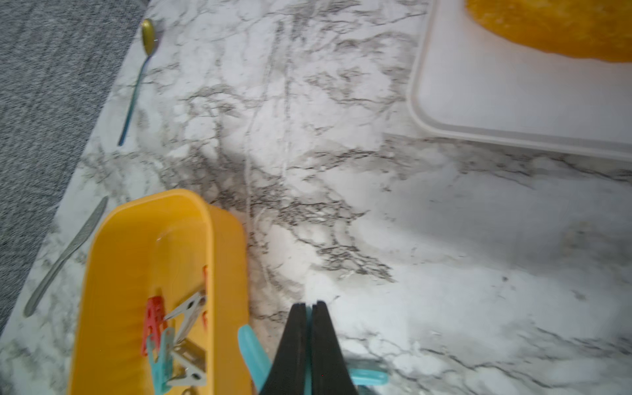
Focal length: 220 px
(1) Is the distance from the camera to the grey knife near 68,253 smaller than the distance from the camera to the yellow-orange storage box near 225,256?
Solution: no
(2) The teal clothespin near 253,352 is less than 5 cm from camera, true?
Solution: no
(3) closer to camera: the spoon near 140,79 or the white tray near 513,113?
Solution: the white tray
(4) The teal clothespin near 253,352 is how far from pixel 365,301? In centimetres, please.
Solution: 12.0 cm
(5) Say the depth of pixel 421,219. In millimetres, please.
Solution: 183 mm
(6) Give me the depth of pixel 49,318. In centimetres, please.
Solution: 33.7 cm
